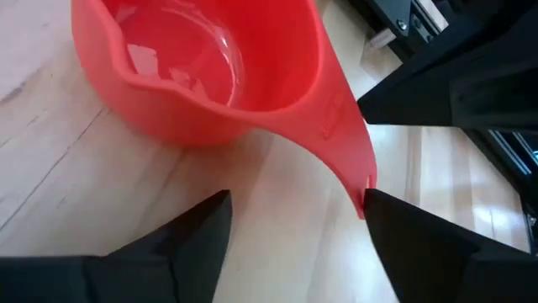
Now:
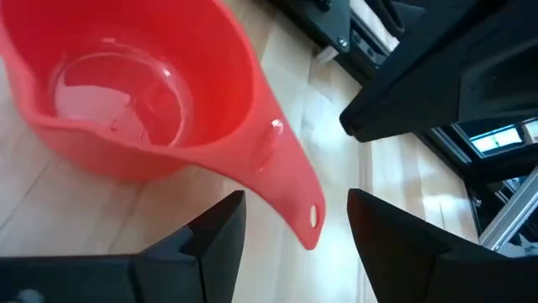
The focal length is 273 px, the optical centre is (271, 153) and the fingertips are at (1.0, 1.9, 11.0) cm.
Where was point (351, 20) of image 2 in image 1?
[412, 4]
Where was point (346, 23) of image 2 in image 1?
[406, 6]
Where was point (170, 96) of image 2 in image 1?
[220, 62]
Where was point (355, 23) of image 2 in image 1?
[415, 7]
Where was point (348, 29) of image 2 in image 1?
[408, 12]
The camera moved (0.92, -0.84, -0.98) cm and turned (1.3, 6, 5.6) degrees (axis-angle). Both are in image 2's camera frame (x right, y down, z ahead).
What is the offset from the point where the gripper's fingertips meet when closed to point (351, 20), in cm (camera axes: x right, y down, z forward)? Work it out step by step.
In image 1: (412, 4)
Lens distortion: small
Corrected for the turn = (412, 4) rotated by (-1.3, -6, -5.6) degrees = (362, 7)
Parallax in y = 7 - 20 = -13 px
Pixels from centre = 7 - 153 = -146 px
Depth = (focal length * move down - pixels from centre * move ahead) / parallax = (273 * (-0.84) - (-146) * (-0.98)) / (-13) = (-229.32 - 143.08) / (-13) = -372.4 / (-13) = 28.6 cm
Right of the camera: about 8.5 cm
Down from the camera: about -14.1 cm
Offset = (right, down, depth) - fingertips = (8.5, -14.1, 28.6) - (1.0, 1.9, 11.0) = (7.5, -16.0, 17.6) cm
If I closed now, would that point be between the fingertips? no
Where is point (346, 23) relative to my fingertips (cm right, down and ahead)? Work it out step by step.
In image 1: (406, 6)
Lens distortion: small, but the parallax is too slight for a reliable depth
Estimated depth: about 25.9 cm
Right of the camera = (x - centre x) * depth / focal length = (346 - 271) * 25.9 / 273 = 7.1 cm
Down from the camera = (y - centre y) * depth / focal length = (23 - 153) * 25.9 / 273 = -12.3 cm
Offset = (right, down, depth) - fingertips = (7.1, -12.3, 25.9) - (1.0, 1.9, 11.0) = (6.1, -14.2, 14.9) cm
If I closed now, would that point be between the fingertips? no
